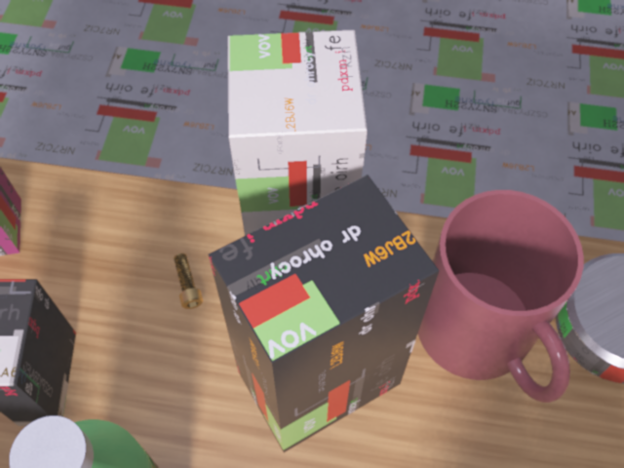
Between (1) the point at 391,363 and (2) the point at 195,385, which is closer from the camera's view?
(1) the point at 391,363

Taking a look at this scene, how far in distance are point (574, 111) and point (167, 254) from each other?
3.971 feet

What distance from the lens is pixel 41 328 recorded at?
0.454m

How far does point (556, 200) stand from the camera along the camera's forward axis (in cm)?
143.8

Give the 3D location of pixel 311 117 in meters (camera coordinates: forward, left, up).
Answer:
(0.368, 0.000, 0.057)

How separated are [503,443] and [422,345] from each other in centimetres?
8.2

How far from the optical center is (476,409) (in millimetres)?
498

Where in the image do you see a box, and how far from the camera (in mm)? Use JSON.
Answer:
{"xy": [32, 352], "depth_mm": 440}

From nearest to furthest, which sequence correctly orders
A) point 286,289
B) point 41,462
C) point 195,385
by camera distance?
point 41,462, point 286,289, point 195,385

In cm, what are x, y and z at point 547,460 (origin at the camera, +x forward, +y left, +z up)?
(48.3, -15.2, -14.6)

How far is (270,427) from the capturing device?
0.483 meters

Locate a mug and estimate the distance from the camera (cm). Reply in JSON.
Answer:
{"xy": [507, 273], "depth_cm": 52.6}

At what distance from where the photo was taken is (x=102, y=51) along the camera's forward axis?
63.66 inches

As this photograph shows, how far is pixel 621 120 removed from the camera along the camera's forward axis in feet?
5.023

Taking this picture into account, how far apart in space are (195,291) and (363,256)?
20.0cm

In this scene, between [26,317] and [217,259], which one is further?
[26,317]

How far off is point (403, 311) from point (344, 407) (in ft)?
0.401

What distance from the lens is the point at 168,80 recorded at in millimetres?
1578

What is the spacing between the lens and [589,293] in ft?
1.644
